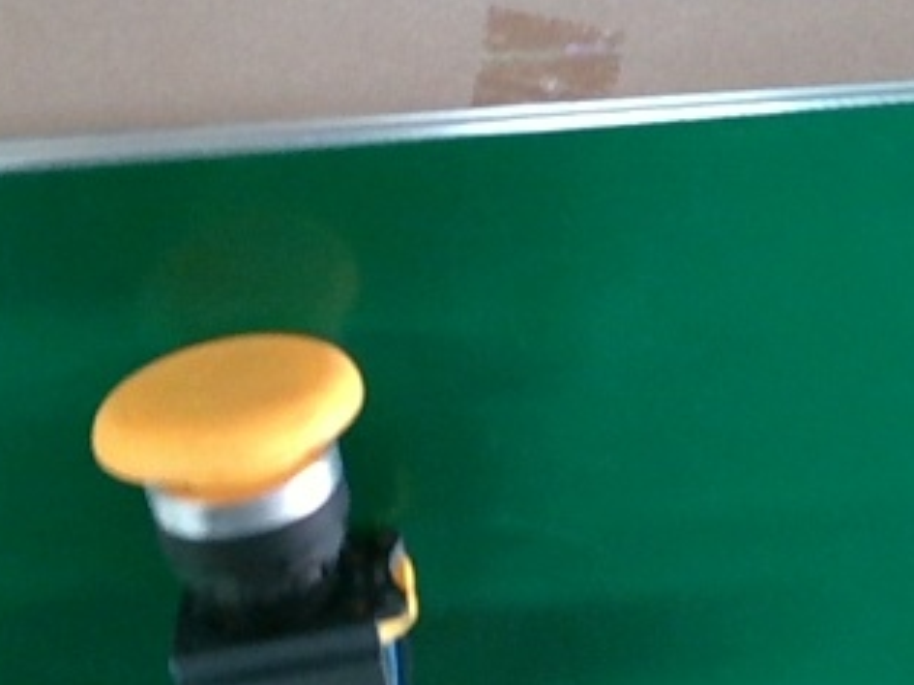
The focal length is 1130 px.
Along the camera's viewing axis, the orange-yellow button at (224, 419) is 6 inches out.
